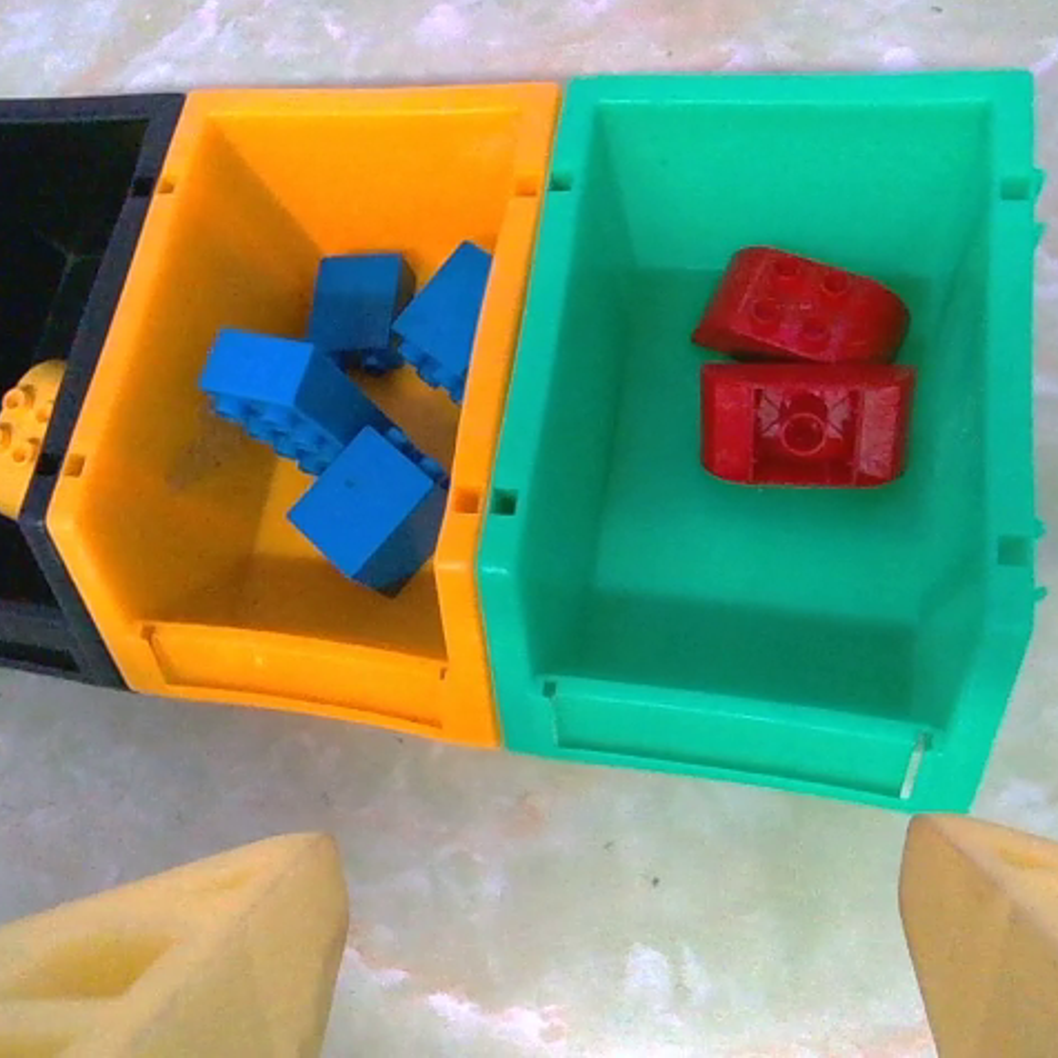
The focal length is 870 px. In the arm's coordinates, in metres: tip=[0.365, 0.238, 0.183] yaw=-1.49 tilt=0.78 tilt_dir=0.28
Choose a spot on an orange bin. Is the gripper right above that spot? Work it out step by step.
Orange bin: pixel (254, 661)
Where the gripper would land: (737, 833)
Offset right in the picture ~ -0.129 m
Offset up in the picture ~ 0.050 m
Picture right, in the arm's axes = (cos(yaw), sin(yaw)) = (cos(-1.49), sin(-1.49)) = (0.081, -0.997)
Picture up, in the arm's axes = (-sin(yaw), cos(yaw)) = (0.997, 0.081)
Move = offset right * picture right + offset up * picture up = -0.129 * (0.081, -0.997) + 0.050 * (0.997, 0.081) = (0.039, 0.133) m
Target = tip + move = (0.365, 0.238) + (0.039, 0.133) = (0.404, 0.371) m
Distance to move = sqrt(0.039**2 + 0.133**2) = 0.139 m
Lined up (within 0.02 m)? 0.139 >= 0.02, so no
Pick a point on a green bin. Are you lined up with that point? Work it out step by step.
Green bin: pixel (743, 712)
Where the gripper would land: (737, 833)
Offset right in the picture ~ 0.007 m
Offset up in the picture ~ 0.029 m
Picture right, in the arm's axes = (cos(yaw), sin(yaw)) = (cos(-1.49), sin(-1.49)) = (0.081, -0.997)
Picture up, in the arm's axes = (-sin(yaw), cos(yaw)) = (0.997, 0.081)
Move = offset right * picture right + offset up * picture up = 0.007 * (0.081, -0.997) + 0.029 * (0.997, 0.081) = (0.029, -0.005) m
Target = tip + move = (0.365, 0.238) + (0.029, -0.005) = (0.394, 0.233) m
Distance to move = sqrt(0.029**2 + (-0.005)**2) = 0.029 m
Lined up (within 0.02 m)? 0.029 >= 0.02, so no
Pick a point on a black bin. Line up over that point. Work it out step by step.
Black bin: pixel (21, 116)
Where the gripper would land: (737, 833)
Offset right in the picture ~ -0.206 m
Offset up in the picture ~ 0.222 m
Picture right, in the arm's axes = (cos(yaw), sin(yaw)) = (cos(-1.49), sin(-1.49)) = (0.081, -0.997)
Picture up, in the arm's axes = (-sin(yaw), cos(yaw)) = (0.997, 0.081)
Move = offset right * picture right + offset up * picture up = -0.206 * (0.081, -0.997) + 0.222 * (0.997, 0.081) = (0.205, 0.223) m
Target = tip + move = (0.365, 0.238) + (0.205, 0.223) = (0.570, 0.461) m
Distance to move = sqrt(0.205**2 + 0.223**2) = 0.303 m
Lined up to begin with (within 0.02 m)? 0.303 >= 0.02, so no
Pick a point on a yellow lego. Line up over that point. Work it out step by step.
Yellow lego: pixel (18, 425)
Where the gripper would land: (737, 833)
Offset right in the picture ~ -0.247 m
Offset up in the picture ~ 0.144 m
Picture right, in the arm's axes = (cos(yaw), sin(yaw)) = (cos(-1.49), sin(-1.49)) = (0.081, -0.997)
Picture up, in the arm's axes = (-sin(yaw), cos(yaw)) = (0.997, 0.081)
Move = offset right * picture right + offset up * picture up = -0.247 * (0.081, -0.997) + 0.144 * (0.997, 0.081) = (0.124, 0.258) m
Target = tip + move = (0.365, 0.238) + (0.124, 0.258) = (0.489, 0.496) m
Distance to move = sqrt(0.124**2 + 0.258**2) = 0.286 m
Lined up to begin with (within 0.02 m)? 0.286 >= 0.02, so no
